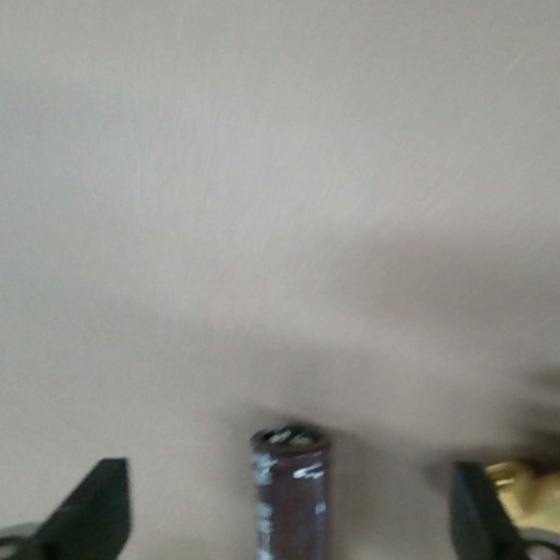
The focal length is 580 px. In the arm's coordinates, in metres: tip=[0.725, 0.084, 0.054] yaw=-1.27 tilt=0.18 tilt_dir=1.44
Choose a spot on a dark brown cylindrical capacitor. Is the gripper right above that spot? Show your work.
Dark brown cylindrical capacitor: pixel (294, 452)
Where the gripper would land: (309, 461)
Offset right in the picture: about -0.005 m
Offset up in the picture: about 0.003 m
Picture right, in the arm's axes = (cos(yaw), sin(yaw)) = (cos(-1.27), sin(-1.27)) = (0.296, -0.955)
Picture up, in the arm's axes = (-sin(yaw), cos(yaw)) = (0.955, 0.296)
Move = offset right * picture right + offset up * picture up = -0.005 * (0.296, -0.955) + 0.003 * (0.955, 0.296) = (0.001, 0.006) m
Goal = tip + move = (0.725, 0.084) + (0.001, 0.006) = (0.726, 0.090) m
Distance to move = sqrt(0.001^2 + 0.006^2) = 0.006 m
Lined up (within 0.02 m)? 0.006 < 0.02, so yes
